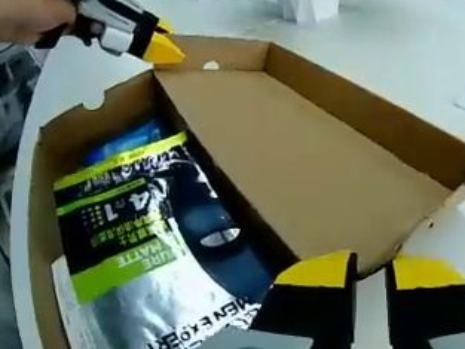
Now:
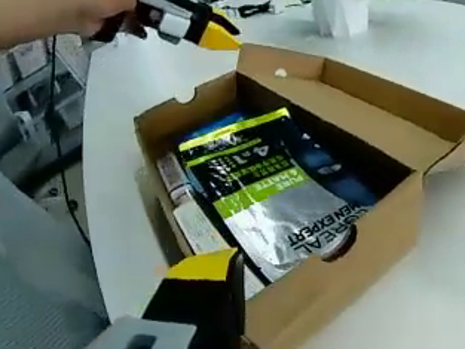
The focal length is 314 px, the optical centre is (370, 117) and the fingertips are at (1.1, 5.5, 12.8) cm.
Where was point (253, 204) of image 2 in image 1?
[112, 288]
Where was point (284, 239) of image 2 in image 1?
[143, 348]
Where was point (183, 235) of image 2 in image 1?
[58, 303]
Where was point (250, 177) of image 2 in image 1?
[114, 244]
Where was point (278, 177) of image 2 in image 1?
[148, 248]
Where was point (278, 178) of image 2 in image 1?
[147, 251]
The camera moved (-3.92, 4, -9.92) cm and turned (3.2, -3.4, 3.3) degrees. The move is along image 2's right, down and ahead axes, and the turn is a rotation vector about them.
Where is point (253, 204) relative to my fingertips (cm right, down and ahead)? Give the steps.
Match in image 1: (112, 288)
Lens distortion: too large to triangulate
Depth by eye ~ 20.3 cm
Right of the camera ~ -8.2 cm
Down from the camera ~ 6.1 cm
From the fingertips = (right, down, depth) - fingertips = (-8.2, 6.1, 20.3) - (1.1, 5.5, 12.8) = (-9.3, 0.6, 7.5) cm
Between the fingers? no
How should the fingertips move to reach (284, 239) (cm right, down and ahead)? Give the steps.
Match in image 1: (143, 348)
Lens distortion: too large to triangulate
Depth by eye ~ 18.5 cm
Right of the camera ~ -5.5 cm
Down from the camera ~ 7.9 cm
From the fingertips = (right, down, depth) - fingertips = (-5.5, 7.9, 18.5) - (1.1, 5.5, 12.8) = (-6.6, 2.4, 5.7) cm
Between the fingers? no
